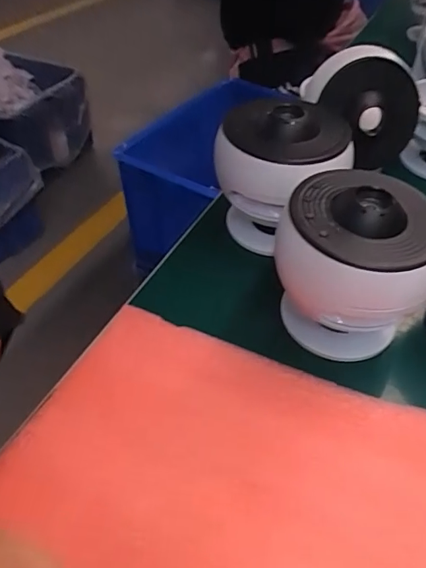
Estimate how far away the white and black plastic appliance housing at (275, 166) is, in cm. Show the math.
Opposite edges: (270, 97), (270, 257)
True span: about 13.9 cm
Apparent span = 257 - 97 = 160 px
Focal length: about 470 px
Depth = focal length * true span / apparent span = 470 * 13.9 / 160 = 40.8 cm
